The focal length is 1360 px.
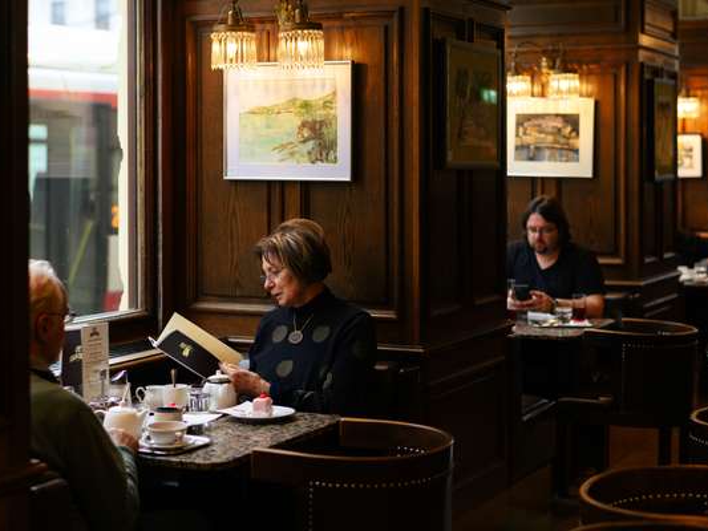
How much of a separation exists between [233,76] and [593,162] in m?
3.88

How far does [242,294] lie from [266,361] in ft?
2.67

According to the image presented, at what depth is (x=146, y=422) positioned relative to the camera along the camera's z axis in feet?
15.0

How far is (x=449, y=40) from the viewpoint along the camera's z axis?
5899 mm

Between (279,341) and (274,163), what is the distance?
948 mm

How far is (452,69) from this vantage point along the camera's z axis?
5.94 meters

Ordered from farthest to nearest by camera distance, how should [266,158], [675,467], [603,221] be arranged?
[603,221] > [266,158] > [675,467]

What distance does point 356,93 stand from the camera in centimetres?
583

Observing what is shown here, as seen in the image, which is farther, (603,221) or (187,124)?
(603,221)

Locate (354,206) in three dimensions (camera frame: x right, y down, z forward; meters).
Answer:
(0.00, -0.26, 5.87)

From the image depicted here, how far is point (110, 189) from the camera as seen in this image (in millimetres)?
5877

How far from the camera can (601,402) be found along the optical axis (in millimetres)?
6676

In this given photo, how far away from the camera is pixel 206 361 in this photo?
5.33 meters

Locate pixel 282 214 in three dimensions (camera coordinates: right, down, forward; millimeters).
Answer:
(-317, -226, 5993)

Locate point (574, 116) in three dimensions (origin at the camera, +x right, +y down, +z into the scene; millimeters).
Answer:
(1481, -1004, 9124)

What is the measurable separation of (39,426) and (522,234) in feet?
18.4

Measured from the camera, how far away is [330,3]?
584 centimetres

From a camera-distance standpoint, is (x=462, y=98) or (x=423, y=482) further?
(x=462, y=98)

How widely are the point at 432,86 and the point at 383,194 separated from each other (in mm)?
514

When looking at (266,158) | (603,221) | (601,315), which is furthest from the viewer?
(603,221)

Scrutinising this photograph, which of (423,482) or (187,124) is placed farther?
(187,124)

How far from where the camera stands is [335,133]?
583 cm

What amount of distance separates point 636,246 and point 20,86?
22.0 ft
